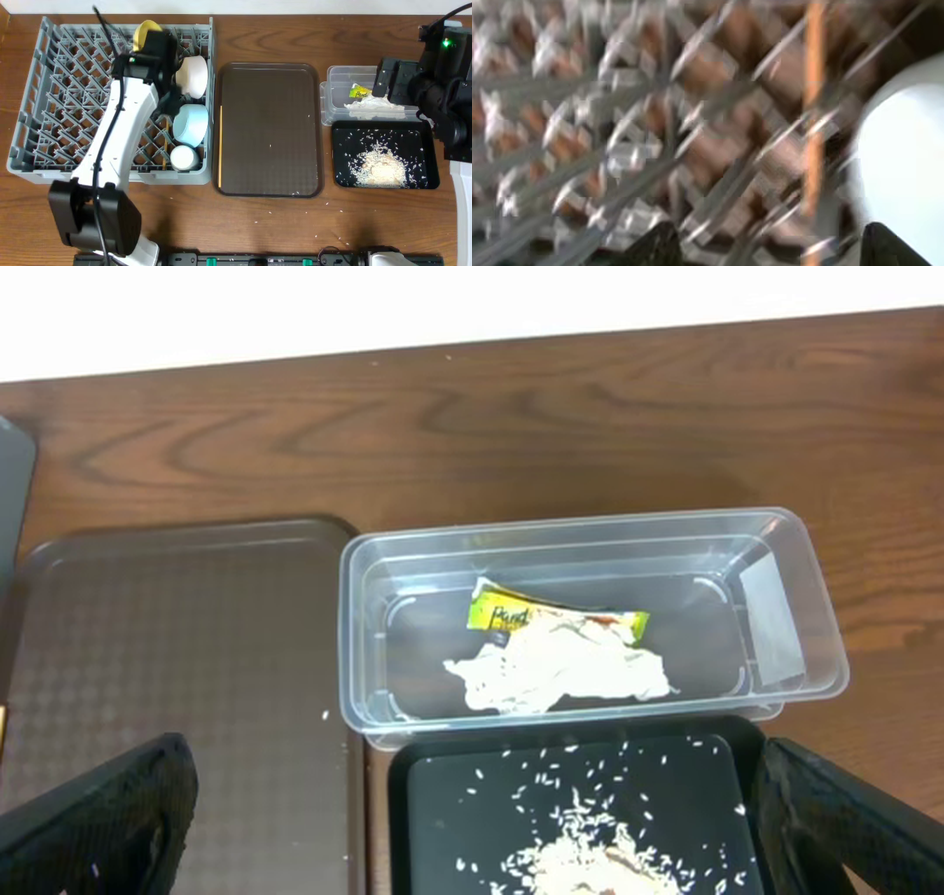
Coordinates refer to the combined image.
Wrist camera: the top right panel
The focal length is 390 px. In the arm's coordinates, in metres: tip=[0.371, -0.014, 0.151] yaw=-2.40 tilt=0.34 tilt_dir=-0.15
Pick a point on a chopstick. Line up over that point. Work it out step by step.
Chopstick: pixel (814, 69)
Going straight down, the gripper lands at: (816, 117)
Offset right in the picture ≈ -0.002 m
Offset up in the picture ≈ 0.029 m
Picture right, in the arm's axes = (cos(yaw), sin(yaw)) = (cos(-2.40), sin(-2.40)) = (-0.737, -0.675)
Picture up, in the arm's axes = (-sin(yaw), cos(yaw)) = (0.675, -0.737)
Move = offset right * picture right + offset up * picture up = -0.002 * (-0.737, -0.675) + 0.029 * (0.675, -0.737) = (0.021, -0.020) m
New position = tip + move = (0.371, -0.014) + (0.021, -0.020) = (0.392, -0.034) m
Length of the move = sqrt(0.021^2 + (-0.020)^2) = 0.029 m
Lined up before the move (within 0.02 m)? 0.029 >= 0.02, so no
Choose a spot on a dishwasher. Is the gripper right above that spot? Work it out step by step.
Dishwasher: pixel (519, 129)
Going straight down, the gripper lands at: (816, 117)
Offset right in the picture ≈ -0.221 m
Offset up in the picture ≈ -0.024 m
Picture right, in the arm's axes = (cos(yaw), sin(yaw)) = (cos(-2.40), sin(-2.40)) = (-0.737, -0.675)
Picture up, in the arm's axes = (-sin(yaw), cos(yaw)) = (0.675, -0.737)
Move = offset right * picture right + offset up * picture up = -0.221 * (-0.737, -0.675) + (-0.024) * (0.675, -0.737) = (0.147, 0.167) m
New position = tip + move = (0.371, -0.014) + (0.147, 0.167) = (0.518, 0.153) m
Length of the move = sqrt(0.147^2 + 0.167^2) = 0.222 m
Lined up (within 0.02 m)? 0.222 >= 0.02, so no
